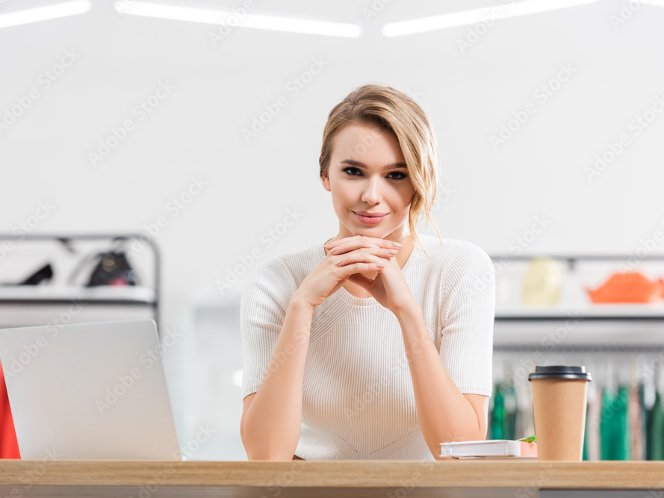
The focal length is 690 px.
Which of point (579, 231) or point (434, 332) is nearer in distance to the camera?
point (434, 332)

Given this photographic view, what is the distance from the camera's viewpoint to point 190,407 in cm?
282

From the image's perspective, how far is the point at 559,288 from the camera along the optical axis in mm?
2773

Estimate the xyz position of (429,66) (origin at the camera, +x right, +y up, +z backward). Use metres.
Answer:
(0.44, 0.82, -3.11)

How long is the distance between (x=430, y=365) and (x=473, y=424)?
126mm

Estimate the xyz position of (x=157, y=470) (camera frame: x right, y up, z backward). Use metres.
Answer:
(-0.16, -0.20, -0.63)

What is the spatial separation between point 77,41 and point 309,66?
1.02 metres

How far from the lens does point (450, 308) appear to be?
49.7 inches

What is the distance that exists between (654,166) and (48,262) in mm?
2651

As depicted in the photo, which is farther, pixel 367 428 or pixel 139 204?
pixel 139 204

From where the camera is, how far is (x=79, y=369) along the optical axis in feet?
2.77

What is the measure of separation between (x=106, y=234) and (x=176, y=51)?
2.82ft

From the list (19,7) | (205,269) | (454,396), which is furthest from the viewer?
(205,269)

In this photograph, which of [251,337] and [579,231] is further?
[579,231]

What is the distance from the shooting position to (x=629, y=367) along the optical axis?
2839 mm

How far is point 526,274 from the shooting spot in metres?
2.81

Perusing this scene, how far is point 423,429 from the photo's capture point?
113 centimetres

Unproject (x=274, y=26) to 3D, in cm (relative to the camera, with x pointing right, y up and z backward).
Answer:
(-23, 89, -276)

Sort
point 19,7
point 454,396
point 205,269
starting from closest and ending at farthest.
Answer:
point 454,396, point 19,7, point 205,269

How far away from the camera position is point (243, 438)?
3.94 feet

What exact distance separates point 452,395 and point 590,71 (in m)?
2.44

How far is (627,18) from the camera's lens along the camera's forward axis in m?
2.71

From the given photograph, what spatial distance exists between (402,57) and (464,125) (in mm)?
407
